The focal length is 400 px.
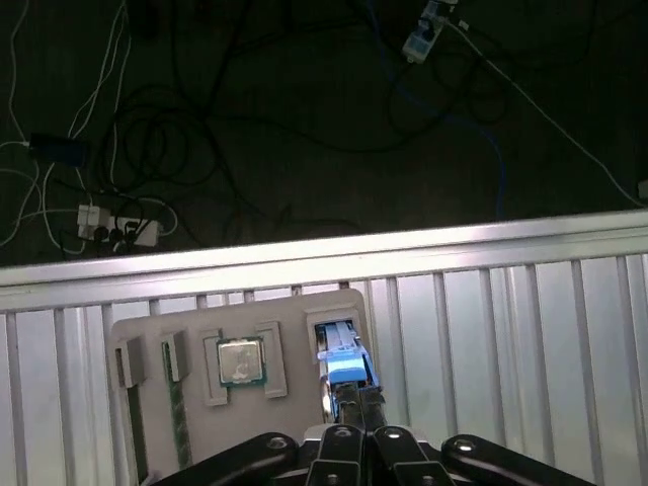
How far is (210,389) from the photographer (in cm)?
31.3

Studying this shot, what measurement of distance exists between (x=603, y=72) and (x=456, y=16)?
460 millimetres

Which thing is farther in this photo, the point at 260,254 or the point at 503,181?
the point at 503,181

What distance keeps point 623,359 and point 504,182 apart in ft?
2.922

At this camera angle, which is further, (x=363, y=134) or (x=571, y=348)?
(x=363, y=134)

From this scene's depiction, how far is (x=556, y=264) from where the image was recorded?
0.333 metres

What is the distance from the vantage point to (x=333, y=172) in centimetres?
112.2

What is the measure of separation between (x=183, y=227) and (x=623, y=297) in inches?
40.26

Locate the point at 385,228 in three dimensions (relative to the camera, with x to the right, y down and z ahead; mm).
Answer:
(172, -55, 1124)

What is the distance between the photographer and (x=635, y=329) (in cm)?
33.3

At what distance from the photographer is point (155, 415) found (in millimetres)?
318

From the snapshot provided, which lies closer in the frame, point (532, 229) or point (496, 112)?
point (532, 229)

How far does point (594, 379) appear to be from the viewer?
331 mm

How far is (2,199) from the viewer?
3.718ft

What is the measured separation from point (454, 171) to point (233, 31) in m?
0.736

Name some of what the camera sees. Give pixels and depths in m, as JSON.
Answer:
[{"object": "disk", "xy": [341, 362], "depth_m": 0.174}, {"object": "grey holder tray", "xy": [305, 406], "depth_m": 0.321}, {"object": "memory stick", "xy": [177, 406], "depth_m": 0.307}, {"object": "processor chip", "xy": [241, 360], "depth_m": 0.309}]

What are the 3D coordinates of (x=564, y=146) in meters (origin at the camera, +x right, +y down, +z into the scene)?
(0.693, -0.292, 1.142)

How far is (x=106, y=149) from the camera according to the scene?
1127 millimetres
